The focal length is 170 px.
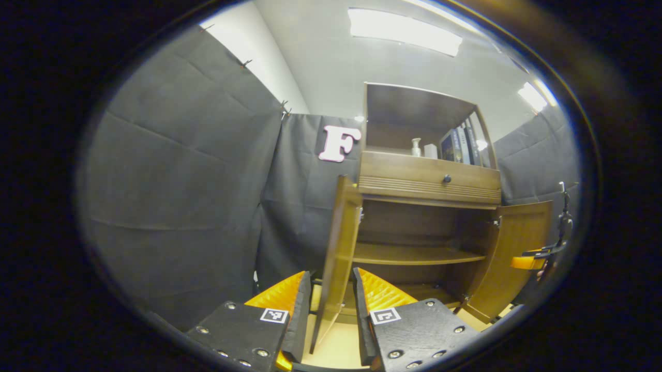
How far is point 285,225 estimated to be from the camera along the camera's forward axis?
28.70 inches

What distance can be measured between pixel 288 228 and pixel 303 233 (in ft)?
0.25

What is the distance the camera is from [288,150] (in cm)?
79.4

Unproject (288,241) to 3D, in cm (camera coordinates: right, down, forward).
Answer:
(-19.6, 28.0, 71.5)

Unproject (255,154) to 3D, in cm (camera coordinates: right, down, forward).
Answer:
(-37.8, -19.0, 75.5)

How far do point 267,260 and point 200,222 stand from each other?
38.3cm

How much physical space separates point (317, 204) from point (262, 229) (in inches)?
12.05

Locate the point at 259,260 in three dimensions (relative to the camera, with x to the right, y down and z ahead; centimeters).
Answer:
(-35.5, 41.3, 70.6)

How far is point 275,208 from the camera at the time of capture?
2.444 feet

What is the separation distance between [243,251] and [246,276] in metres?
0.18

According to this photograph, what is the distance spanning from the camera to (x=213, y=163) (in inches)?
22.92

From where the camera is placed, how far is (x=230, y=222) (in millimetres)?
663

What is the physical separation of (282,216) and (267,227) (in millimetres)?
99

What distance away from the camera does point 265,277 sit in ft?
2.25

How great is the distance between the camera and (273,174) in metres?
0.78

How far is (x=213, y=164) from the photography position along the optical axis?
582mm

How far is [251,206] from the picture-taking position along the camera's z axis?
75.5 centimetres

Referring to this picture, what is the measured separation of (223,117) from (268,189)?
1.526ft
